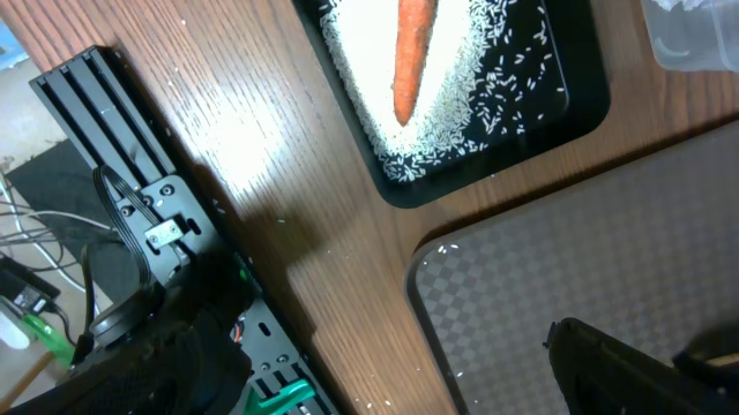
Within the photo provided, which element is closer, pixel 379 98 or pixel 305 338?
pixel 379 98

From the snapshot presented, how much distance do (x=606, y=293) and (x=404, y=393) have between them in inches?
9.13

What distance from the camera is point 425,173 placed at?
32.5 cm

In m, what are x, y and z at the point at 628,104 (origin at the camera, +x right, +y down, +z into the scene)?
(0.218, -0.088, 0.317)

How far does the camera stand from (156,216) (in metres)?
0.296

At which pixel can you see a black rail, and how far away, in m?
(116,150), 0.290 m

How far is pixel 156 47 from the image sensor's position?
288 millimetres

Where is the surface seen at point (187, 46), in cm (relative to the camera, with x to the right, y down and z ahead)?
(-14.3, -12.5, 28.8)

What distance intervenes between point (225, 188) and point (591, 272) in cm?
35.3

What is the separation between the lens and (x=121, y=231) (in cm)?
29.4

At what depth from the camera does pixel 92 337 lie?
0.625 ft

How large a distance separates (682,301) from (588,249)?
0.416 feet

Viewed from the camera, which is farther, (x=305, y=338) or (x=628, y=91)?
(x=305, y=338)

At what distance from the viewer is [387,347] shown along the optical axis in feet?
1.256

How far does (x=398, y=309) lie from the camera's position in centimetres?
37.0

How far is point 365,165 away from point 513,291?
0.191 m

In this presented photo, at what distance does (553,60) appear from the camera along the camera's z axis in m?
0.300

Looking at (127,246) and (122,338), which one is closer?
(122,338)
